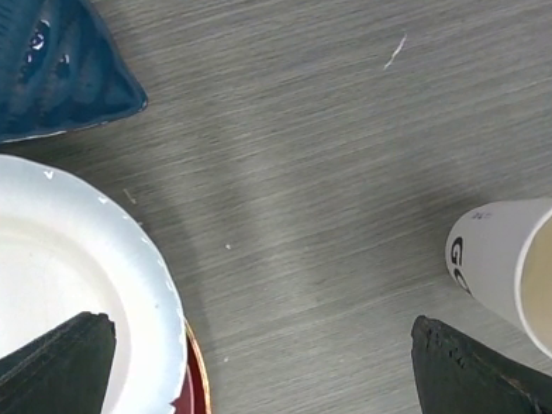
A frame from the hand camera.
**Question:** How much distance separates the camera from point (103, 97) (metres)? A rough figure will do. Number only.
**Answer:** 0.31

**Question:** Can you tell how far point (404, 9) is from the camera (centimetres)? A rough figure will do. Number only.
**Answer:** 35

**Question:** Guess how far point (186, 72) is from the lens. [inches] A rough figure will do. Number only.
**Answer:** 13

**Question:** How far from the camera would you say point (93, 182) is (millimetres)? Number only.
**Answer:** 334

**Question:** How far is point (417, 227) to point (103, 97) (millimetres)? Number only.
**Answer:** 207

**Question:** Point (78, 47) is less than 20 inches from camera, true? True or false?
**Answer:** True

